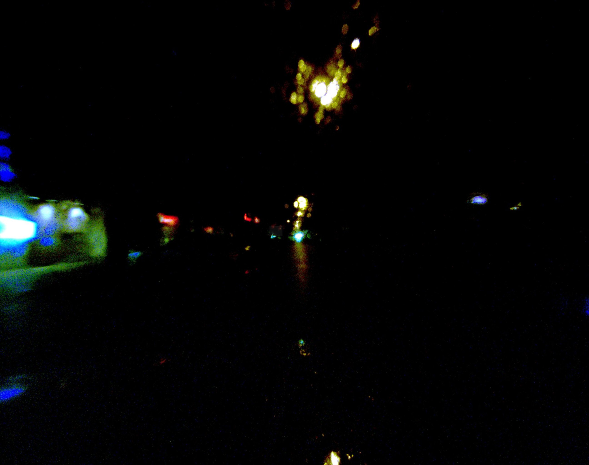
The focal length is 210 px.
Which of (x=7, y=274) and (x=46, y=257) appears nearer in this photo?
(x=7, y=274)

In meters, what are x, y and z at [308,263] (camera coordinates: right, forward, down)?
(0.71, 11.93, 1.63)

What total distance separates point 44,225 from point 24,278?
2.73 metres

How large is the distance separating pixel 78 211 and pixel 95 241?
5.30 ft

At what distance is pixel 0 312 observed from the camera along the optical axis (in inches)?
168

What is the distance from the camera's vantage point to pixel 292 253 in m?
17.4

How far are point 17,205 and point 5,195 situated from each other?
1328 mm

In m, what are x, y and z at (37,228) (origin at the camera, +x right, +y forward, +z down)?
(-10.56, 8.48, -0.25)

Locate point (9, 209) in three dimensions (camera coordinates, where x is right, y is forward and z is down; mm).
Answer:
(-11011, 7968, -984)

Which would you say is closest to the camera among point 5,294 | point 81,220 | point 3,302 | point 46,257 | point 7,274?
point 3,302

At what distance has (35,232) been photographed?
8.47m

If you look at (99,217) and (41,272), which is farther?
(99,217)

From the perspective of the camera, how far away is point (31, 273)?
798 centimetres

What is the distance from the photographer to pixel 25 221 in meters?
8.41

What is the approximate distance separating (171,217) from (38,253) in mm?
9469

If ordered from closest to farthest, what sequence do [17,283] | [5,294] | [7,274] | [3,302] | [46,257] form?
1. [3,302]
2. [5,294]
3. [17,283]
4. [7,274]
5. [46,257]

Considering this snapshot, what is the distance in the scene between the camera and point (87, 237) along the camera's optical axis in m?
10.4

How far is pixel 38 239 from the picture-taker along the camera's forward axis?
851 cm

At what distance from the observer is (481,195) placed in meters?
10.2

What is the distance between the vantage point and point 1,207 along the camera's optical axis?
25.4 feet

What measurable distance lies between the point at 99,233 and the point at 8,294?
614 centimetres

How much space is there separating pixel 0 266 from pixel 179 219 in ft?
37.8

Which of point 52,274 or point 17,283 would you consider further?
point 52,274
